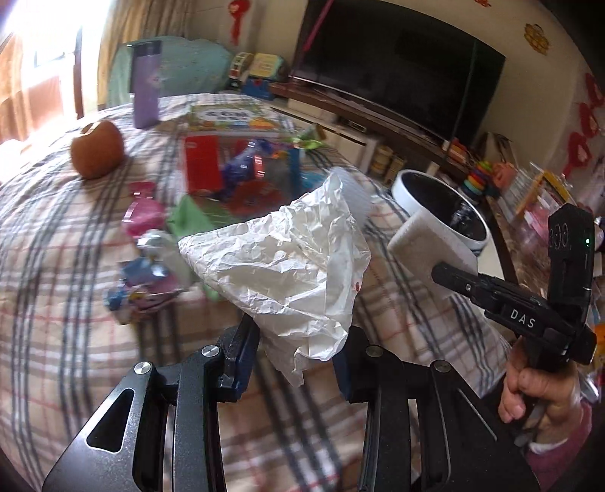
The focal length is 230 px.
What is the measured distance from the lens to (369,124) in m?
1.056

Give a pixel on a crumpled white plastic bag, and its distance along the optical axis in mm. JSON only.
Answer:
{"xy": [280, 265], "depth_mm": 87}

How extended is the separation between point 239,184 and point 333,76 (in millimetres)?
1450

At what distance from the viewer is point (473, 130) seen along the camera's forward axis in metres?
0.842

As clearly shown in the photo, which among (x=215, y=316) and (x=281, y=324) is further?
(x=215, y=316)

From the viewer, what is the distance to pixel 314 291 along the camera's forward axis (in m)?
0.081

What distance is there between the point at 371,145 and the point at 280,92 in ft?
2.104

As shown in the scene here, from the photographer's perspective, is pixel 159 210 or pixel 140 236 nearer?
pixel 140 236

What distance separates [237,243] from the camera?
9.5 centimetres

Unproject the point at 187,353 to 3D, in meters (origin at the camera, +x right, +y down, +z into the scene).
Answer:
(-0.071, 0.071, 0.137)

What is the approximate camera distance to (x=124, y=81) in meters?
1.130

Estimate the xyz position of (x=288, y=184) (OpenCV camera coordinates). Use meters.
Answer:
(-0.003, -0.060, 0.213)

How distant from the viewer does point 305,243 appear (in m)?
0.090

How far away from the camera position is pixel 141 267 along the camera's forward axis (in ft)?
0.410

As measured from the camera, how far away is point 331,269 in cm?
8.5

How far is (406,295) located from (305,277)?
0.180 m

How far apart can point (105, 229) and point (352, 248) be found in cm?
23.6

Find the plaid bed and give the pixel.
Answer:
(68,321)

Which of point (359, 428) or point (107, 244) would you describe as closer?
point (359, 428)
